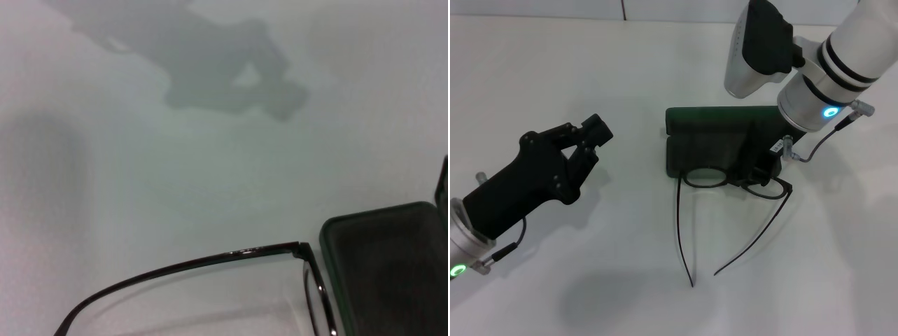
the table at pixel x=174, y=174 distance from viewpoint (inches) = 10
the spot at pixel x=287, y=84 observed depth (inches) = 11
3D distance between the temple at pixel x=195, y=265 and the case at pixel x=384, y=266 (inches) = 4
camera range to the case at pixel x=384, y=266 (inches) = 8
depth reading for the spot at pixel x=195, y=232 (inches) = 9
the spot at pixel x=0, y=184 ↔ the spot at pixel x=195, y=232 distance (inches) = 5
